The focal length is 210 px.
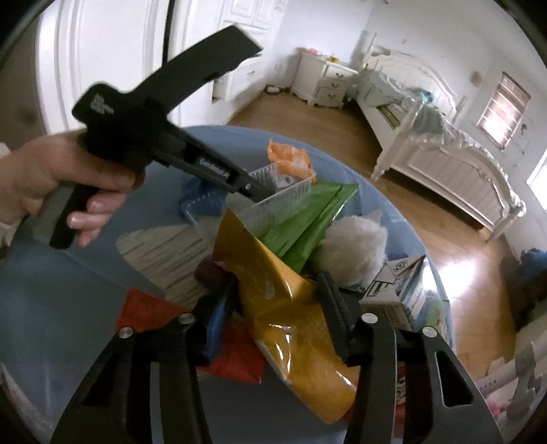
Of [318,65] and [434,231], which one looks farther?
[318,65]

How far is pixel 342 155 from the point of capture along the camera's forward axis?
4.894 ft

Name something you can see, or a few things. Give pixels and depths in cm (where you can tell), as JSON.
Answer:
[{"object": "yellow snack bag", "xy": [291, 307], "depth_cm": 10.6}, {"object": "clear plastic tray", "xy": [274, 202]}, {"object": "red wrapper", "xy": [147, 307]}, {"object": "small carton", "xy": [397, 287], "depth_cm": 11.0}]

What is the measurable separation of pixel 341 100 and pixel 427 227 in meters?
1.85

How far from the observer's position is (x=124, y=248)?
0.17m

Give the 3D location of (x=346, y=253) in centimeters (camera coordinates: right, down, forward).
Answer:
(5.3, 1.8, 15.2)

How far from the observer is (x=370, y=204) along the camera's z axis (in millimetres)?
267

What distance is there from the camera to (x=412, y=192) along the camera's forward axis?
145.6cm

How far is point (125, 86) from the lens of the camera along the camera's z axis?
1.178 feet

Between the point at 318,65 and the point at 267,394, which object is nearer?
the point at 267,394

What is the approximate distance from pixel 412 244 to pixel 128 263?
331 mm

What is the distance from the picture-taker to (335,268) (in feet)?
0.51

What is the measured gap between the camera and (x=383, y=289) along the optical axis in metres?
0.12

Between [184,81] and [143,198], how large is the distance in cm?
15.6

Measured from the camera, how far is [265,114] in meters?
1.67

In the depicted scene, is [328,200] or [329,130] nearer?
[328,200]

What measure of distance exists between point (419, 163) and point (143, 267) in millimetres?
1620

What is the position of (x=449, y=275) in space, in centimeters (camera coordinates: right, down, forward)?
(114.8, 31.1, 102.1)
